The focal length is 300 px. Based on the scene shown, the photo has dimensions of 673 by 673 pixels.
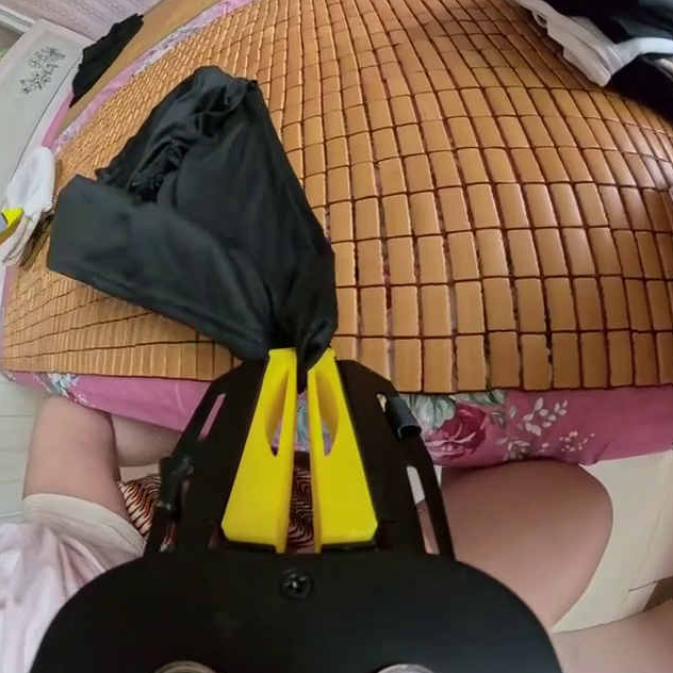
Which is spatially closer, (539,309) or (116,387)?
(539,309)

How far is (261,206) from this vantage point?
0.24 meters

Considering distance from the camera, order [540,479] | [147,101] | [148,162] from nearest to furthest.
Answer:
[540,479] < [148,162] < [147,101]

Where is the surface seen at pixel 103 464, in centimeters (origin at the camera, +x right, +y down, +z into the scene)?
(-33.0, 18.4, 31.8)

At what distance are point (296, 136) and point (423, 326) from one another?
0.707 ft

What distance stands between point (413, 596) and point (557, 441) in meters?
0.19

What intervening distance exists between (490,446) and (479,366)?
0.190 feet

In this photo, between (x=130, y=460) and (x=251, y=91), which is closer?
(x=251, y=91)

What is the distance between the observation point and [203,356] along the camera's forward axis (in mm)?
256

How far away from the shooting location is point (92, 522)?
0.22 m

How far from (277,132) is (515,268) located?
25.3 centimetres

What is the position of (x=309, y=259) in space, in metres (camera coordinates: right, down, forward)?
(-0.019, -0.057, 0.216)

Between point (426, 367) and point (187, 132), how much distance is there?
0.36m

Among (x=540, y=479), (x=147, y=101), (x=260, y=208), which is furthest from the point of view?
(x=147, y=101)

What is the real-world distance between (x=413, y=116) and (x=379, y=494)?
278 mm

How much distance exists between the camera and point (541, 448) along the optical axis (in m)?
0.17

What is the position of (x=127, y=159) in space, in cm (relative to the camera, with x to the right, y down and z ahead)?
(-33.0, -29.7, 36.0)

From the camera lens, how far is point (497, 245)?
186mm

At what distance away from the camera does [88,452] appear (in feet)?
1.05

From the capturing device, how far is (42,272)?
45.2 cm

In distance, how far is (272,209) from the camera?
0.24m

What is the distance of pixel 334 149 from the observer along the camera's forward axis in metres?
0.24

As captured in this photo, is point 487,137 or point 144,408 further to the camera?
point 144,408
